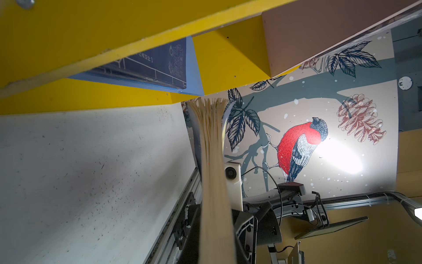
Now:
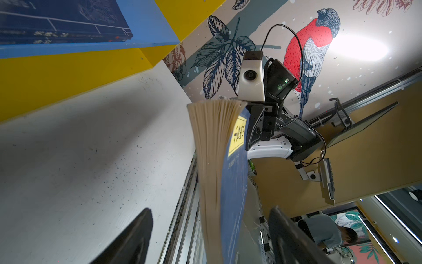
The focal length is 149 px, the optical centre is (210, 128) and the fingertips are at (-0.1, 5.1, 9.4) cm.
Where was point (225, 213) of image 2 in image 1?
out of view
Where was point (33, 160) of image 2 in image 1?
[51, 157]
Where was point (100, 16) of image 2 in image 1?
[176, 71]
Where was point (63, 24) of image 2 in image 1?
[159, 75]
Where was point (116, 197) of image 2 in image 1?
[99, 224]
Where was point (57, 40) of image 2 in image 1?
[149, 82]
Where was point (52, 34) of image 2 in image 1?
[152, 79]
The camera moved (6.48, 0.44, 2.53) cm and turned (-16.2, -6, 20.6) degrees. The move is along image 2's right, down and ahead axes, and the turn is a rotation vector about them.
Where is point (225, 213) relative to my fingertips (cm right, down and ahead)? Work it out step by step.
Same point in image 1: out of view, so can't triangulate
Depth ≈ 10.9 cm
Right of the camera ≈ 1.1 cm
Down from the camera ≈ 5.8 cm
From the fingertips = (right, down, depth) − fingertips = (1.1, 5.8, 10.9) − (-0.1, 5.1, 9.4) = (1.2, 0.7, 1.5) cm
Is that point where the fingertips would close? maybe
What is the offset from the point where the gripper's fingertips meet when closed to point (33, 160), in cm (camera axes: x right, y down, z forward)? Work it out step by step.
Same point in image 1: (51, 157)
Lens distortion: small
Corrected for the turn = (51, 157) rotated by (16.2, 6, -20.6) degrees = (98, 158)
Parallax in x = 98 − 33 = 65 px
Pixels from centre = 98 − 210 = -112 px
Depth = (focal length × move right − pixels from centre × move ahead) / parallax = (149 × 6.48 − (-112) × 2.53) / 65 = (965.52 − (-283.36)) / 65 = 1248.88 / 65 = 19.2 cm
Right of the camera ≈ -22.9 cm
Down from the camera ≈ 3.8 cm
From the fingertips = (right, down, depth) − fingertips = (-22.9, 3.8, 19.2) − (-0.1, 5.1, 9.4) = (-22.8, -1.3, 9.8) cm
Is that point where the fingertips would close? no
